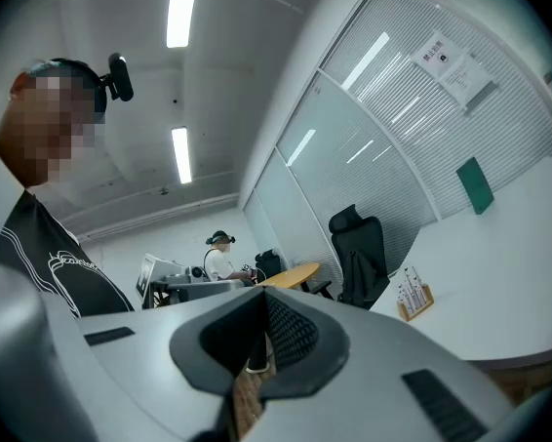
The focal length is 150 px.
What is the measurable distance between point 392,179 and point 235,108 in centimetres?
279.4

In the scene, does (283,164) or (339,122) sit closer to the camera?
(339,122)

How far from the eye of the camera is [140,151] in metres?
2.150

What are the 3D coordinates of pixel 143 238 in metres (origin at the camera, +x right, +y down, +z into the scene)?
(-3.278, 0.466, 2.887)

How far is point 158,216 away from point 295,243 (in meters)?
3.057

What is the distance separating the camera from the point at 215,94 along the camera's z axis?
6.208 ft

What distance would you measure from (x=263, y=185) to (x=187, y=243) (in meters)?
2.343

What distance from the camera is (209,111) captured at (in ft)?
7.068

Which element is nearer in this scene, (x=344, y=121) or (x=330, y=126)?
(x=344, y=121)

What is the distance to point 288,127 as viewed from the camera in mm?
1665

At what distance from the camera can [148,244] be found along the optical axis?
2.889 meters

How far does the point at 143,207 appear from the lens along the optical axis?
310.3 cm

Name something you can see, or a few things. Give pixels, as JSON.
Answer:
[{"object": "holder", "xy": [414, 297]}]

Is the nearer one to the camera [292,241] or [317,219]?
[317,219]

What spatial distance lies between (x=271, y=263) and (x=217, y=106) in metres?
3.171

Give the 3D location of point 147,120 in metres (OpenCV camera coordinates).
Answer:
(-2.226, -1.757, 1.726)

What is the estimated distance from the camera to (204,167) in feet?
10.933

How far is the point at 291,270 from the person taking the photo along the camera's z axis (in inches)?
82.72
